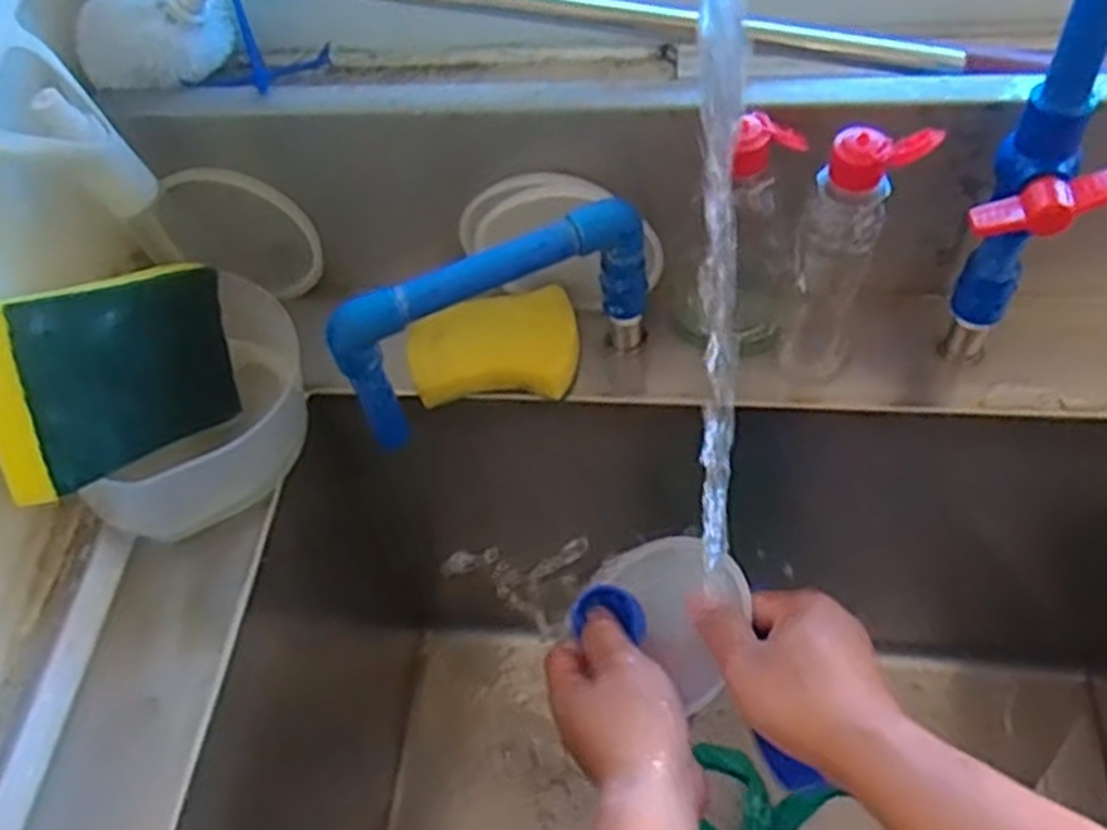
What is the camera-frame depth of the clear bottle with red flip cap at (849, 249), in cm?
51.3
